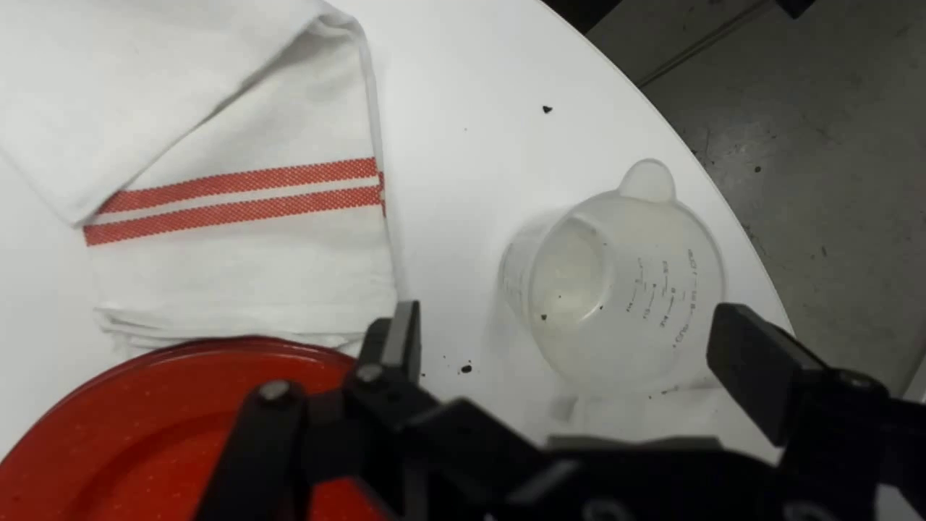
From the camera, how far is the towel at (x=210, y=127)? Around 0.255 m.
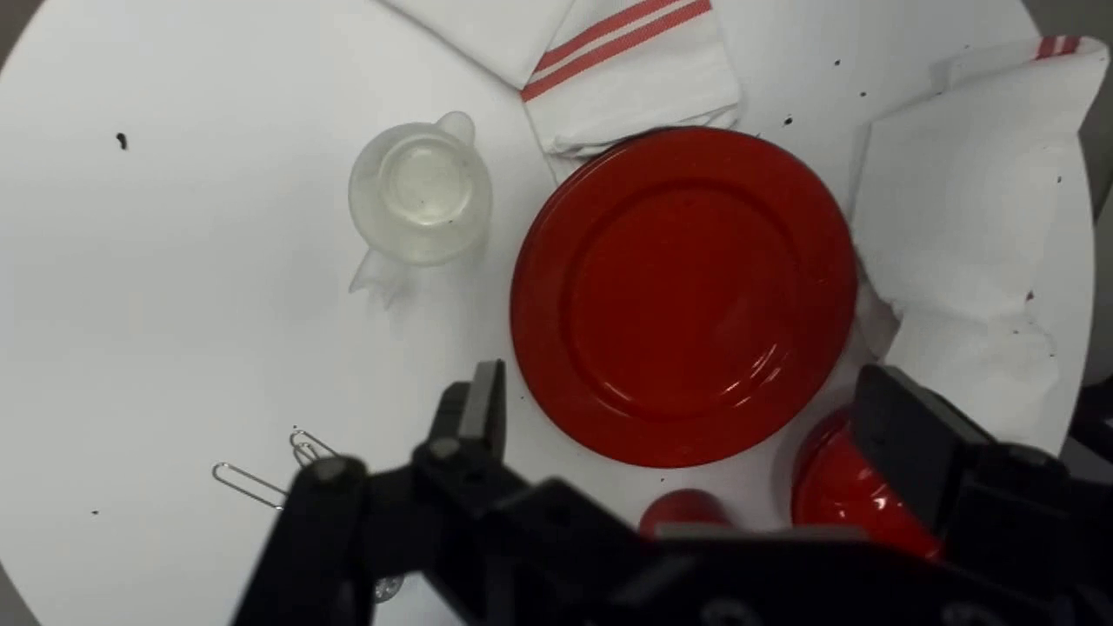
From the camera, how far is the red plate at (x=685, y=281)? Around 0.471 m.
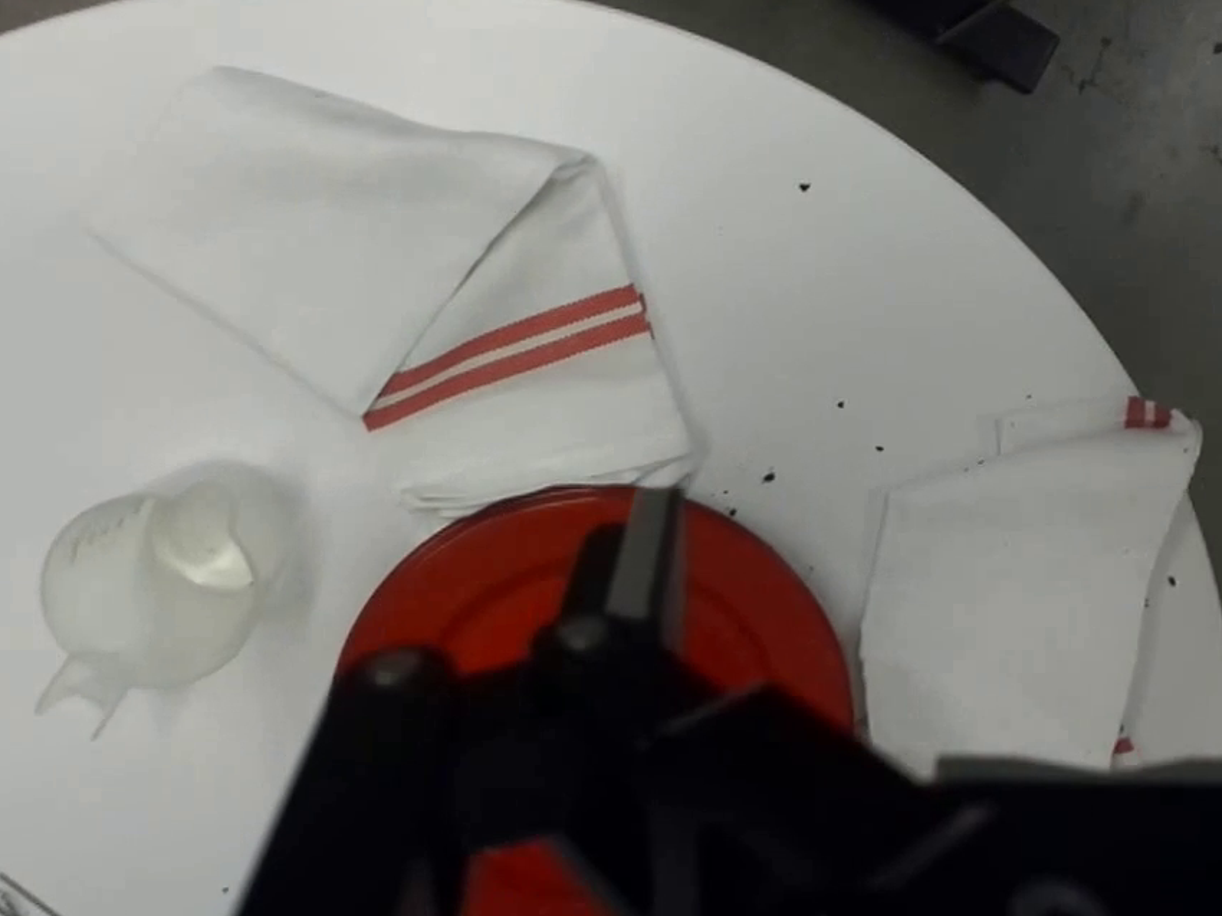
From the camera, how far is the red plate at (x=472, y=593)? Around 0.500 m.
